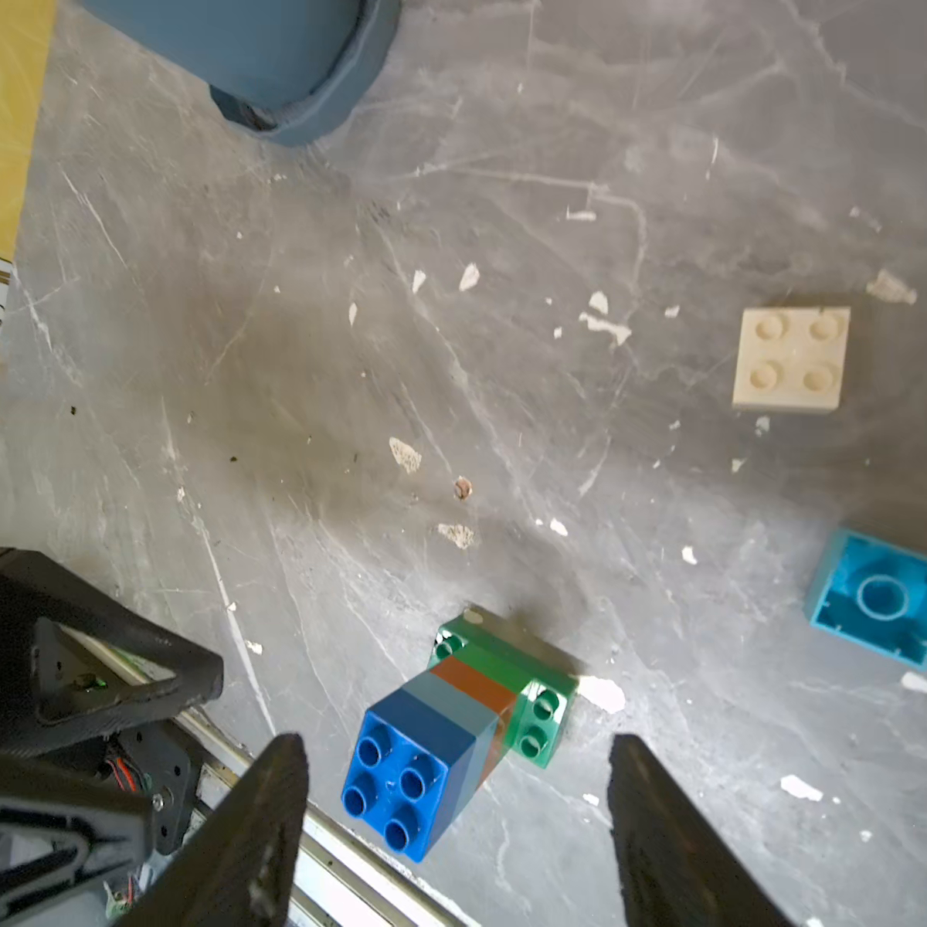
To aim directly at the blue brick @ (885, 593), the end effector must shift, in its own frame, down.
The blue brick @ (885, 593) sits 16.9 centimeters from the camera.
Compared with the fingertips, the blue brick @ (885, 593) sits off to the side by 14.1 centimeters right.
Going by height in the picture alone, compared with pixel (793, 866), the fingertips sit higher.
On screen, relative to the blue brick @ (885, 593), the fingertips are lower.
